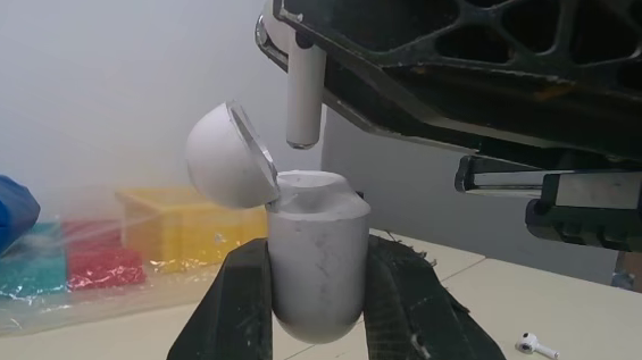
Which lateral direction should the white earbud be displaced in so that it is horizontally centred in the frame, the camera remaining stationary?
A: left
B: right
A
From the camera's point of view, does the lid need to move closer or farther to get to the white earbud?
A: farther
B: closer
A
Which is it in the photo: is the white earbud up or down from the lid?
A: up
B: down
B
